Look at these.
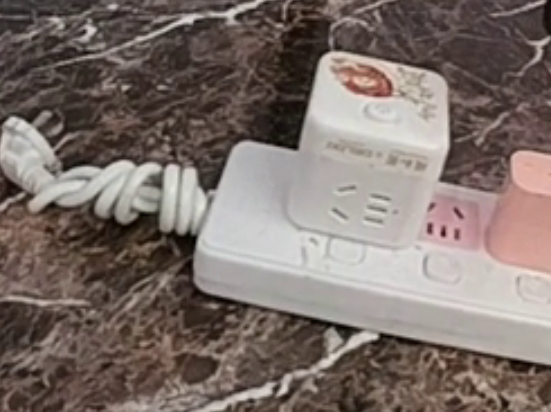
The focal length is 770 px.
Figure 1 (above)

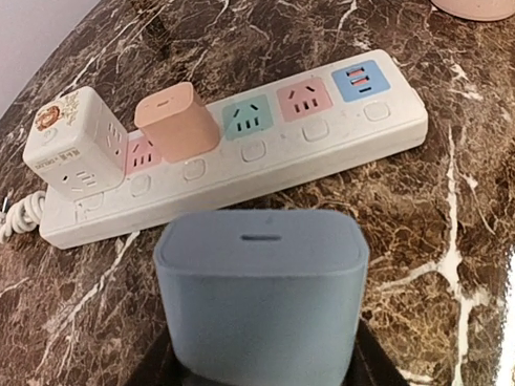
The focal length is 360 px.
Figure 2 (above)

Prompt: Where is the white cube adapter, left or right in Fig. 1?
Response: right

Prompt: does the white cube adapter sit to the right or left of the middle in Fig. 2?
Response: left

